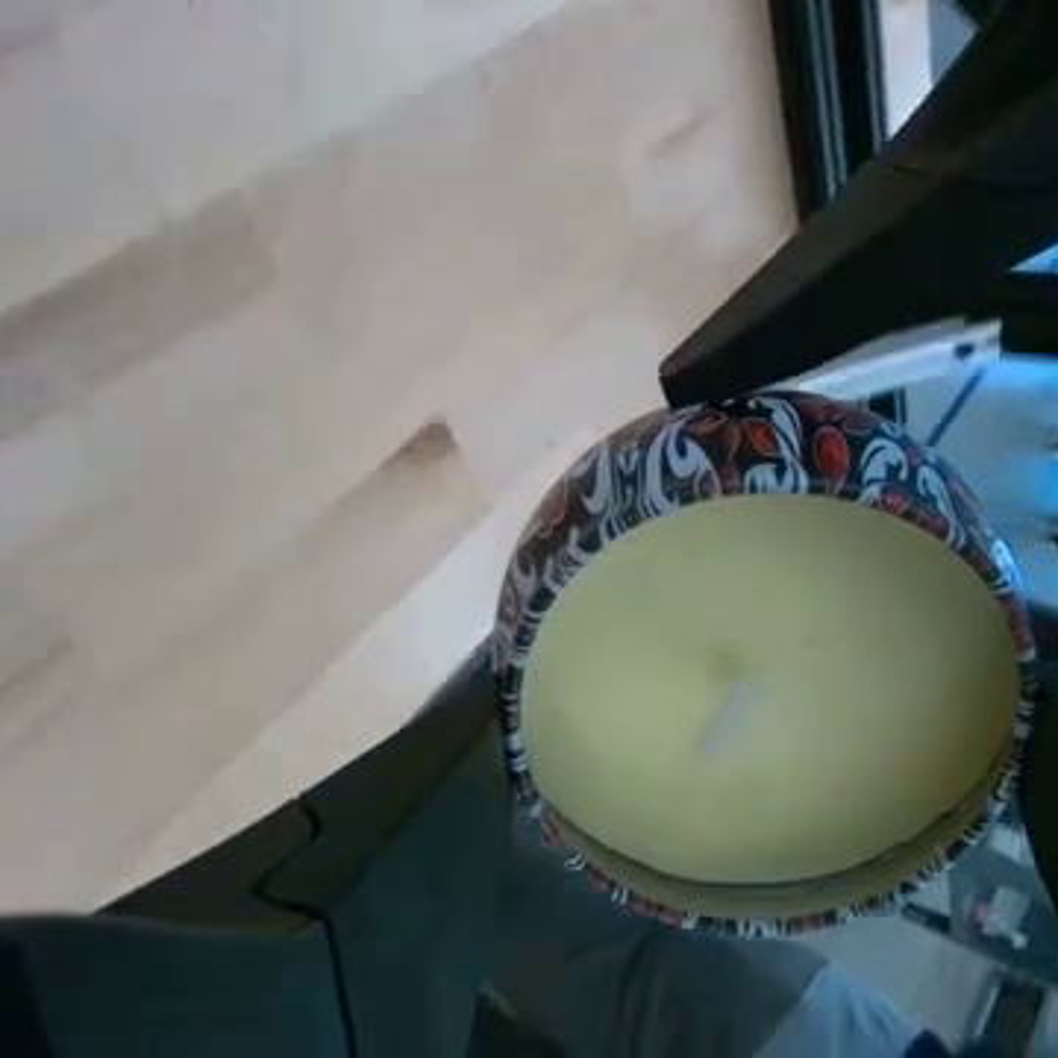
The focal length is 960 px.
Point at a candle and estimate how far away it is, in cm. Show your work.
Position in the image: (765, 692)
Edge pixels: (715, 407), (813, 927)
Apparent size = sqrt((813 - 715)^2 + (927 - 407)^2) = 529 px
Real size ≈ 6.0 cm
Depth = focal length * real size / apparent size = 960 * 6.0 / 529 = 10.9 cm
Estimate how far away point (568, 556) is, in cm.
9.5
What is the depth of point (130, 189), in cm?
23.1
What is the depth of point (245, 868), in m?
0.064
